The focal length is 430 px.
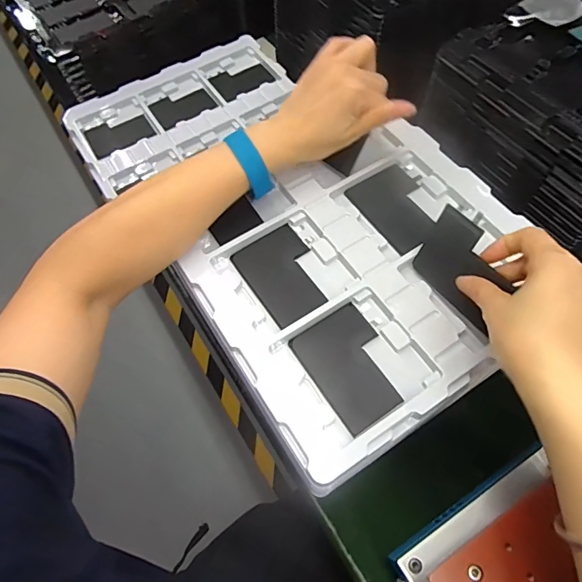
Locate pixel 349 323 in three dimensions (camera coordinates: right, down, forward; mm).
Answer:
(48, 27, 359)

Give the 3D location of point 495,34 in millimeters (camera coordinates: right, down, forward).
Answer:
(197, -247, 419)

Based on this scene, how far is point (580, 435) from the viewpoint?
0.718 feet

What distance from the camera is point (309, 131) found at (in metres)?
0.372

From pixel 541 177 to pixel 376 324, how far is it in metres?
0.204

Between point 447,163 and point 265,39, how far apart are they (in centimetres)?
47.3

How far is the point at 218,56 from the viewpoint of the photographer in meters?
0.676

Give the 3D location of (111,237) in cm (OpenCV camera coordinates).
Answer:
(-13.6, -4.0, 32.9)

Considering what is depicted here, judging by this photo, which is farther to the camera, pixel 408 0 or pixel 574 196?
pixel 408 0

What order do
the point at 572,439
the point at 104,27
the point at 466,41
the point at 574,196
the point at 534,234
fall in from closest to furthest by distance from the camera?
the point at 572,439 < the point at 534,234 < the point at 574,196 < the point at 466,41 < the point at 104,27

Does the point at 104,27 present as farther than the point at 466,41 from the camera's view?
Yes

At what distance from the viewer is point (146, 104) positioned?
64.1 centimetres

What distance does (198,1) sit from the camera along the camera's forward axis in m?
0.656

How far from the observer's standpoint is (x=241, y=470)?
1030 millimetres

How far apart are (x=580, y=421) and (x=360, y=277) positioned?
189 millimetres

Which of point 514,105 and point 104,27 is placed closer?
point 514,105

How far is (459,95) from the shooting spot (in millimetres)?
419

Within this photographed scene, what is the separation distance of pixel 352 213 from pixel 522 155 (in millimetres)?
163

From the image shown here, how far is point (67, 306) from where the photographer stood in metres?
0.317

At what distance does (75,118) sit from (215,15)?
0.867 ft

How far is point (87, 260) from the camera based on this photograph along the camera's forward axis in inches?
12.67

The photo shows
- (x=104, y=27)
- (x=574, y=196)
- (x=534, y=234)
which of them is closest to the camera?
(x=534, y=234)

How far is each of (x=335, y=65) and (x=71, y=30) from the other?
1.578ft
